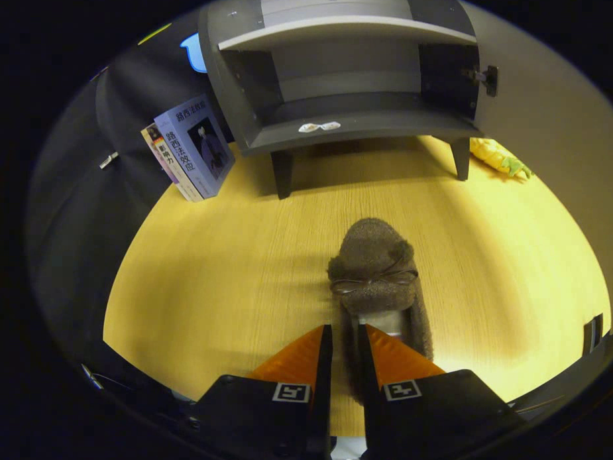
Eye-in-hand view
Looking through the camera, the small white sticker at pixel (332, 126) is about 27.2 cm away.
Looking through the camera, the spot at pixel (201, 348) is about 23.7 cm away.
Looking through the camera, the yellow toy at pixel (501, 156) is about 27.1 cm away.
